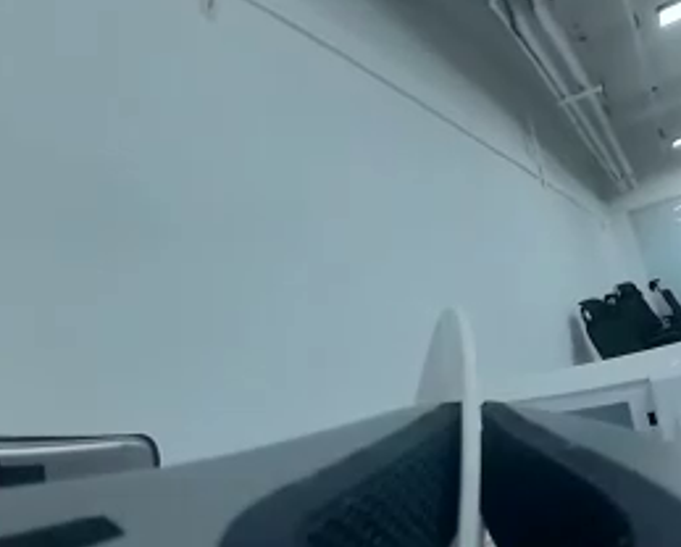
Question: how much behind the surface at (590, 332) is the surface at (658, 161)
Options: 4.41 meters | 2.03 meters
Answer: 2.03 meters

Question: which is deeper the surface at (537, 59) or the surface at (582, 51)
Options: the surface at (537, 59) | the surface at (582, 51)
Answer: the surface at (582, 51)

Question: How far is the surface at (582, 51) away from the surface at (537, 59)?
Options: 1.72 meters | 2.93 meters
Answer: 1.72 meters

Question: Please report the distance between the lens and the surface at (319, 56).
Options: 4.21 meters | 1.20 meters | 7.90 meters | 2.25 meters
Answer: 1.20 meters

Question: The surface at (598, 411) further away than the surface at (156, 132)?
Options: No | Yes
Answer: No

